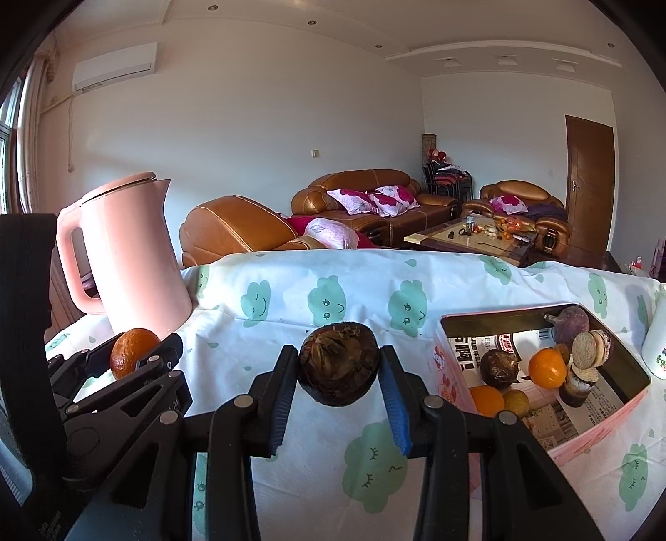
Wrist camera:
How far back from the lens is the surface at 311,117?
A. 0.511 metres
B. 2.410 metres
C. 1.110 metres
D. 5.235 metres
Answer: B. 2.410 metres
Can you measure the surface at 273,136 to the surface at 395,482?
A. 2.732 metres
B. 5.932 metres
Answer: A. 2.732 metres
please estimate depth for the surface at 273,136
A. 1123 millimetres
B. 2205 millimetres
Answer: B. 2205 millimetres
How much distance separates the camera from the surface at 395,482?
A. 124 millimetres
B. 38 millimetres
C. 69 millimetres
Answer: A. 124 millimetres
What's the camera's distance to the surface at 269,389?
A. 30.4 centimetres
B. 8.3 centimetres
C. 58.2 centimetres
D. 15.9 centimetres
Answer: B. 8.3 centimetres
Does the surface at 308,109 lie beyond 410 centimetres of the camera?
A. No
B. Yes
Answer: A. No
